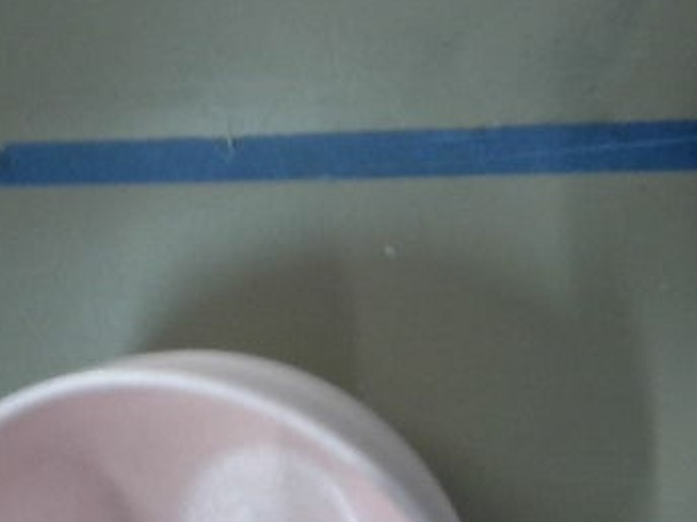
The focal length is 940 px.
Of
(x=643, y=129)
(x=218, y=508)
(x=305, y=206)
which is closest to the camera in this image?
(x=643, y=129)

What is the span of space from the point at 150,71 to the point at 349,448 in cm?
9.0

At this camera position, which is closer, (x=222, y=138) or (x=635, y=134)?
(x=635, y=134)

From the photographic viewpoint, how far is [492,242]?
0.192m

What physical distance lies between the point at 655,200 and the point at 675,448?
5.3 cm

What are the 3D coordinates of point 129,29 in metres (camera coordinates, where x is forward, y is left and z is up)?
(0.199, 0.046, 0.049)

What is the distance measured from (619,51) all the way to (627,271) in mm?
43

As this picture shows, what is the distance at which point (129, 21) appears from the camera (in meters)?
0.199

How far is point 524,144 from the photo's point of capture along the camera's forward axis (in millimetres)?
185

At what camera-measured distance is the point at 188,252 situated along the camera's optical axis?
0.209 meters

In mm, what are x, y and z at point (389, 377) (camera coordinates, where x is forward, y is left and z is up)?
(205, -9, -26)

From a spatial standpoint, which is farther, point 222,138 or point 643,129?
point 222,138

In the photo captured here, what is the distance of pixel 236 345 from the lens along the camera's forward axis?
0.696 ft

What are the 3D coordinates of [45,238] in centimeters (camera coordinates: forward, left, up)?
(21.7, 7.0, 0.5)

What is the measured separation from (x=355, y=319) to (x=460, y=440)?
0.116 feet

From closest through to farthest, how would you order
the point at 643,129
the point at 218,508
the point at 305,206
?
the point at 643,129 < the point at 305,206 < the point at 218,508

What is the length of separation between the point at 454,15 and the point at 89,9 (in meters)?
0.078

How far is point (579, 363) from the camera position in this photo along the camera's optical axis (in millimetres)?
194

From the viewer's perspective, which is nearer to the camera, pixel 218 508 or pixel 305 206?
pixel 305 206

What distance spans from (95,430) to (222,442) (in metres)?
0.028

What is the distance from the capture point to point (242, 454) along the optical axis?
216mm

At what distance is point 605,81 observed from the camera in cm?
17.9

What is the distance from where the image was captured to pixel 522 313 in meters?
0.194
